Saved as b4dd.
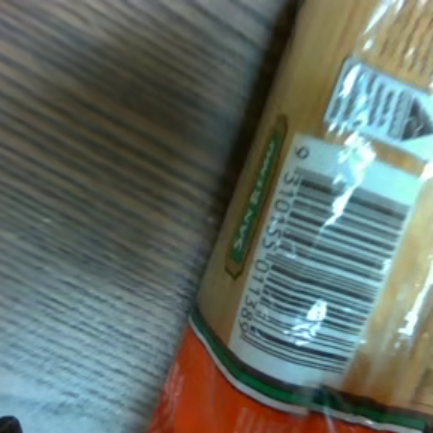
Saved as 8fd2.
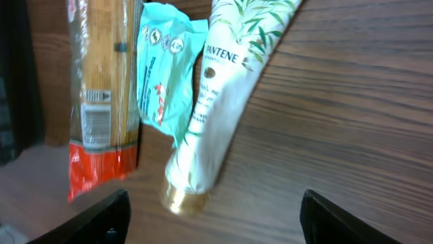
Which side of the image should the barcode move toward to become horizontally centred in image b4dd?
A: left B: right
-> A
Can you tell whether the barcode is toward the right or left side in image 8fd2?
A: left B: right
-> A
